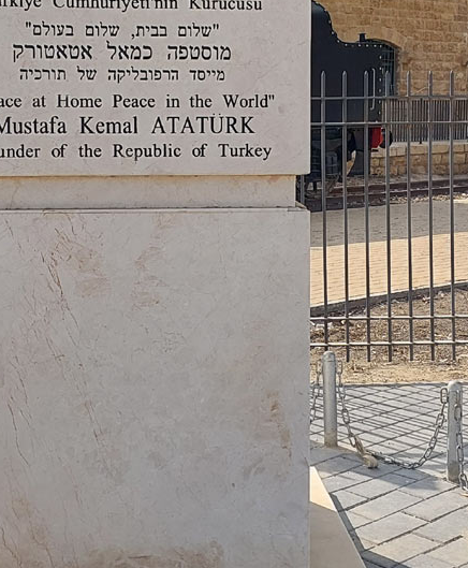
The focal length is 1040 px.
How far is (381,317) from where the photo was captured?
349 inches

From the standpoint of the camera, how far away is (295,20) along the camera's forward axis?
10.9 feet

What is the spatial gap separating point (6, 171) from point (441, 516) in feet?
8.07

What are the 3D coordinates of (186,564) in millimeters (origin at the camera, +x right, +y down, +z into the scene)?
(-160, 916, 3473)

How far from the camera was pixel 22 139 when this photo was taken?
3228mm

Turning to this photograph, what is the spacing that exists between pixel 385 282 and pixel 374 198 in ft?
24.5

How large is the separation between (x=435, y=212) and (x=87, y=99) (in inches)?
555

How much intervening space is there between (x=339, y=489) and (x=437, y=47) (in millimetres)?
24026

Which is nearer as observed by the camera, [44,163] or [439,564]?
[44,163]

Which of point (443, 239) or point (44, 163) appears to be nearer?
point (44, 163)

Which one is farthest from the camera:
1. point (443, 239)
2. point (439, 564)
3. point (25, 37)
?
point (443, 239)

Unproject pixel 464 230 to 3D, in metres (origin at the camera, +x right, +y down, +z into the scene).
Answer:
(3.11, -0.74, 14.46)

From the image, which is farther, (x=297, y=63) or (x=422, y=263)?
(x=422, y=263)

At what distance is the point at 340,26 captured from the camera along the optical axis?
2474 centimetres

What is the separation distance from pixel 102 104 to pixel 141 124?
14 cm

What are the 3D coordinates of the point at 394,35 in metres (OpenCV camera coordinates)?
(3.98, -6.18, 25.99)

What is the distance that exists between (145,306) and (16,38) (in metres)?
0.95

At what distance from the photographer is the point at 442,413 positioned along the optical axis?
17.3ft

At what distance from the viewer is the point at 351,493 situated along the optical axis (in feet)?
15.8

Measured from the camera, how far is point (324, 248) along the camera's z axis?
25.6 ft

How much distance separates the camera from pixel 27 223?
10.7 ft

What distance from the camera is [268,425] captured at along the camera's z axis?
346cm

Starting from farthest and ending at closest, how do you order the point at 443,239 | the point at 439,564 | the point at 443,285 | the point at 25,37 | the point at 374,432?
the point at 443,239 → the point at 443,285 → the point at 374,432 → the point at 439,564 → the point at 25,37
